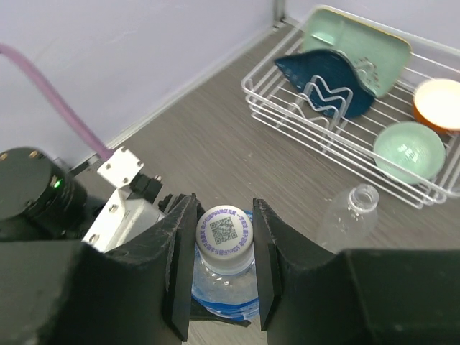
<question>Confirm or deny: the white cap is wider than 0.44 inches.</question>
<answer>Yes</answer>
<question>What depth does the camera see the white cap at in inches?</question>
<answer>5.2</answer>
